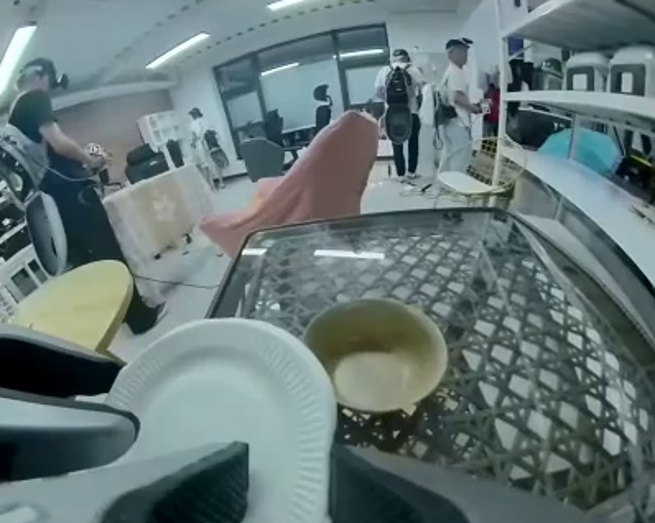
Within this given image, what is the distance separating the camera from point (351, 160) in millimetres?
826

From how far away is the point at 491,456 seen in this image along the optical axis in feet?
0.50

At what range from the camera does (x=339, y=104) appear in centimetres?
472.5

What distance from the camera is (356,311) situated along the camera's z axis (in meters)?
0.23

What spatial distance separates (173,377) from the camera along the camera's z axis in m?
0.10

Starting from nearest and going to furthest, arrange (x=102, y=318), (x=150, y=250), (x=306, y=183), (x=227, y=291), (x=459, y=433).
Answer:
(x=459, y=433)
(x=102, y=318)
(x=227, y=291)
(x=306, y=183)
(x=150, y=250)

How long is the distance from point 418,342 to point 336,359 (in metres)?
0.08

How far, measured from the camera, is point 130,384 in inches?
3.97

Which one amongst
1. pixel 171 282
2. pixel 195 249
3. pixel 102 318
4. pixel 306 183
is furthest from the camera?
pixel 195 249

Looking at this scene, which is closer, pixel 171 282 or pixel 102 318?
pixel 102 318

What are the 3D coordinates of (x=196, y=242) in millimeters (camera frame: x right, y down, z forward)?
(-1380, -251, 2474)

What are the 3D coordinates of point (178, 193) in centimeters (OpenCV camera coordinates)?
(-102.8, -53.1, 160.3)

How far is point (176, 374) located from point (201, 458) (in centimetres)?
5.8

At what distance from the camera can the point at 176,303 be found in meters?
1.54

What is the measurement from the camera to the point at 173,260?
2.16 m

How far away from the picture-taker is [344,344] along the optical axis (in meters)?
0.23

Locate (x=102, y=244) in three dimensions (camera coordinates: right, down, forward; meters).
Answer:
(-1.214, -0.166, 1.068)

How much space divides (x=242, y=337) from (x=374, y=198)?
3029mm

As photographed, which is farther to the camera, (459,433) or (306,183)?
(306,183)

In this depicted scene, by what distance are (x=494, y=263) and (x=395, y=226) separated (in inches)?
7.93

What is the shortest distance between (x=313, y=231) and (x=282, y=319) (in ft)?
0.87

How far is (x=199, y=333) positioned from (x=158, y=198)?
1.77 m

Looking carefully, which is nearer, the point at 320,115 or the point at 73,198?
the point at 73,198
